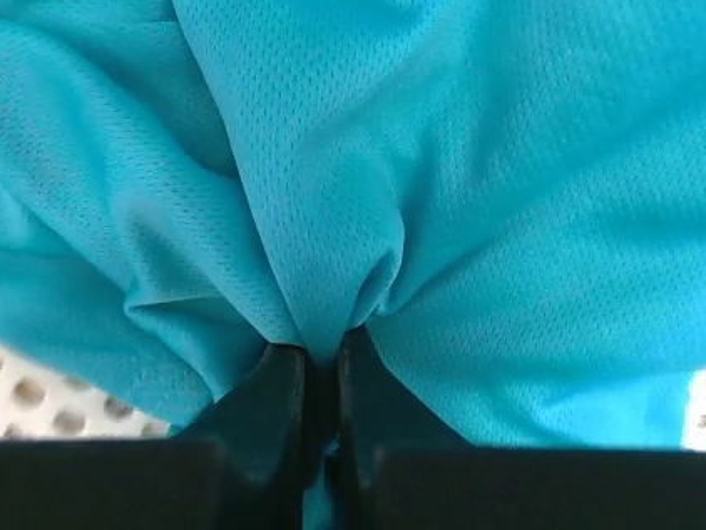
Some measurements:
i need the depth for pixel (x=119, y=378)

Roughly 0.144 meters.

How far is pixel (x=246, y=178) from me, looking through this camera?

Roughly 0.122 meters.

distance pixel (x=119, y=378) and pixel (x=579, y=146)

Roughly 0.109 meters.

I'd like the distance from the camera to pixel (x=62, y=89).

Roughly 0.121 meters.

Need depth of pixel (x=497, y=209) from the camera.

Roughly 0.134 meters.

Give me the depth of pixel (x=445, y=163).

Roughly 0.133 meters.

